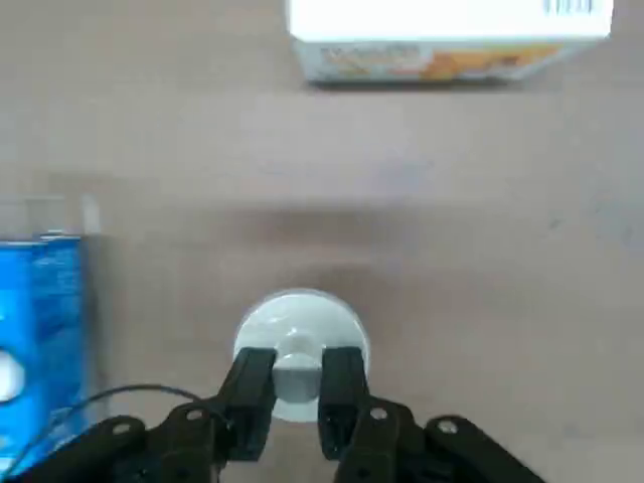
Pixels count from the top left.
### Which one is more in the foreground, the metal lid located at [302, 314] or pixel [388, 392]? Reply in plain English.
The metal lid located at [302, 314] is the nearer one.

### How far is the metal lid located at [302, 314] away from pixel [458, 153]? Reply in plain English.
roughly 20.3 cm

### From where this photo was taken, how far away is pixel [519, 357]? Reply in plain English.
The depth is 31.9 cm.

